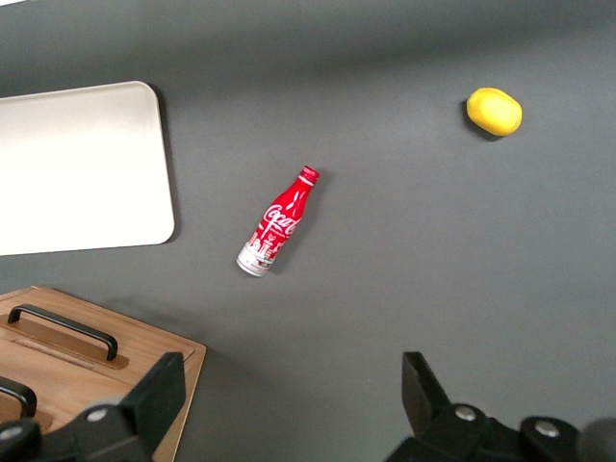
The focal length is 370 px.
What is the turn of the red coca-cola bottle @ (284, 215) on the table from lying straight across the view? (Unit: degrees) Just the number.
57
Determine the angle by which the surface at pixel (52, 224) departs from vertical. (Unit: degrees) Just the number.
90
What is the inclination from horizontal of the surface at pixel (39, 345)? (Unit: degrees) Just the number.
88
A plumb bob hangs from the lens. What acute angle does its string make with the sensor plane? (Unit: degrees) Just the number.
80
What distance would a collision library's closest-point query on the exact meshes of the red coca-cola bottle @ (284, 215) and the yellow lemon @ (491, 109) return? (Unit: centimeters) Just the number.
23.7
